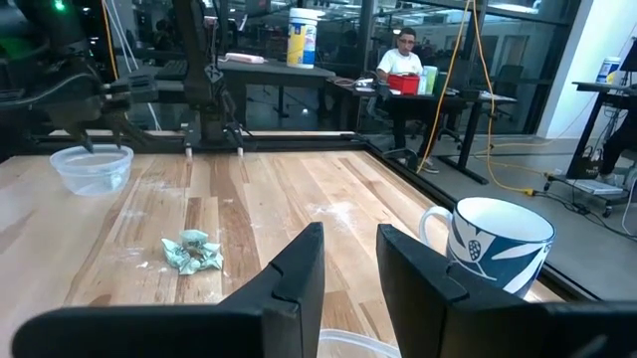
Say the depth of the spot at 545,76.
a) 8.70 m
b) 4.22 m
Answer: b
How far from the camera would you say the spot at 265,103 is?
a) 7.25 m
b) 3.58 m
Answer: b
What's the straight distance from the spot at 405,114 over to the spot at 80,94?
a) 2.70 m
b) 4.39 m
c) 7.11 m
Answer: a
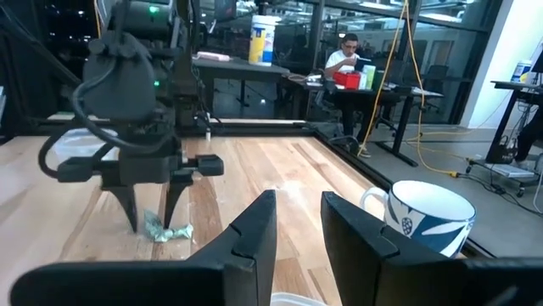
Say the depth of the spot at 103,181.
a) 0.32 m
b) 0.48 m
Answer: a
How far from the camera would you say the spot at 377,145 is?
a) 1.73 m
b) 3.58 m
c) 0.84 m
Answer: b
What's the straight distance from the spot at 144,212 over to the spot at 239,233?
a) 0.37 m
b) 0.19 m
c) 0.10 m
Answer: a
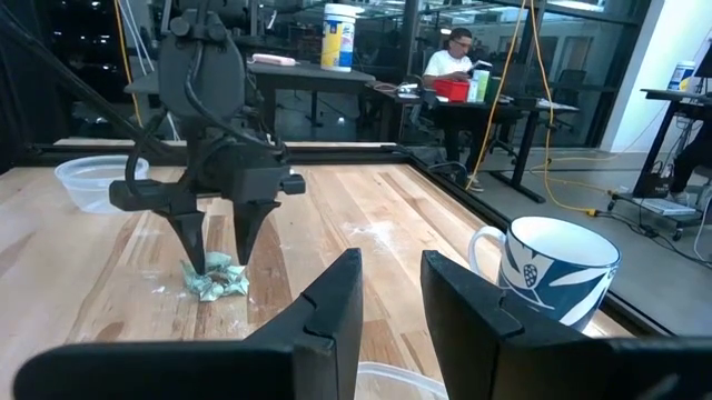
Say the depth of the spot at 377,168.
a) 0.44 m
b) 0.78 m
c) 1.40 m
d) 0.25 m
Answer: b
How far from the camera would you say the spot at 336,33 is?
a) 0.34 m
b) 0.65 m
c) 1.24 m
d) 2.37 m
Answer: c
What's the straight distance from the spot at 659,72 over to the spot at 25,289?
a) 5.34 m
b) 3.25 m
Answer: a
